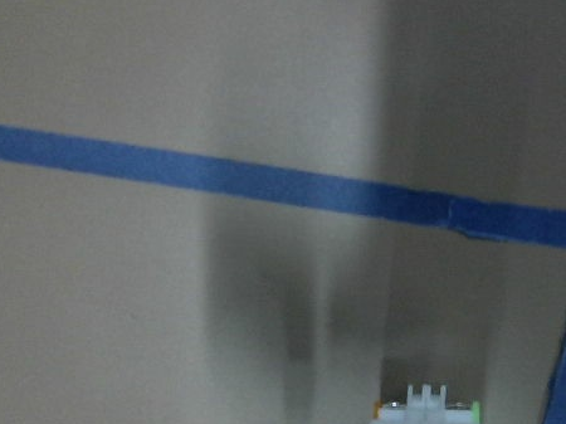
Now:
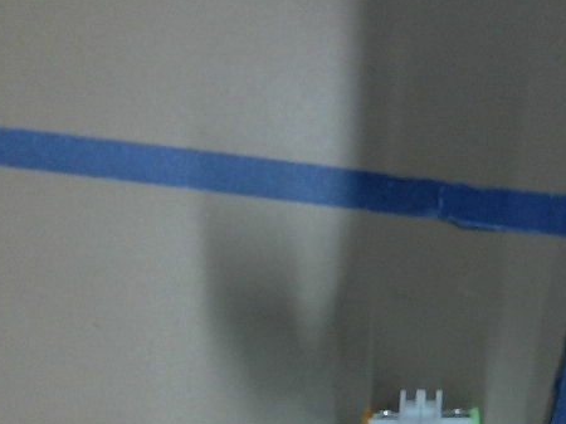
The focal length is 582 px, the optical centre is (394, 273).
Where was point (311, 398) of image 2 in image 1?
[325, 389]
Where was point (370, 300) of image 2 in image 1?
[383, 300]
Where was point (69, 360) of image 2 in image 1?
[105, 348]
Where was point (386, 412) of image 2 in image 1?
[395, 403]
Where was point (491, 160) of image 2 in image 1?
[496, 177]
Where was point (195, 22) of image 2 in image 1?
[237, 47]
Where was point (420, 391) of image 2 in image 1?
[426, 386]
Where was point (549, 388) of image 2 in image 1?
[543, 386]
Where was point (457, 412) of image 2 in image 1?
[458, 404]
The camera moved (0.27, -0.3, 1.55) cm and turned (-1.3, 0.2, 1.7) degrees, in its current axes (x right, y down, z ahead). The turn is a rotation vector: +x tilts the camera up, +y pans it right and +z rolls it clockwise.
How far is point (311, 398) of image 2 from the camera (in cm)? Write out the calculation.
Match in image 1: (325, 389)
Lens distortion: small
With the camera's turn undone = (325, 389) rotated by (1.3, -0.2, -1.7) degrees = (327, 377)
Parallax in y = 377 − 398 = -21 px
Pixels from centre = 377 − 273 = 104 px
Depth = (focal length × move down − pixels from centre × move ahead) ÷ parallax = (582 × (-0.3) − 104 × 1.55) ÷ (-21) = (-174.6 − 161.2) ÷ (-21) = -335.8 ÷ (-21) = 16.0 cm
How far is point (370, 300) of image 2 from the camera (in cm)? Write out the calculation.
Match in image 1: (383, 300)
Lens distortion: small
With the camera's turn undone = (383, 300) rotated by (1.3, -0.2, -1.7) degrees = (382, 287)
Parallax in y = 287 − 300 = -13 px
Pixels from centre = 287 − 273 = 14 px
Depth = (focal length × move down − pixels from centre × move ahead) ÷ parallax = (582 × (-0.3) − 14 × 1.55) ÷ (-13) = (-174.6 − 21.7) ÷ (-13) = -196.3 ÷ (-13) = 15.1 cm
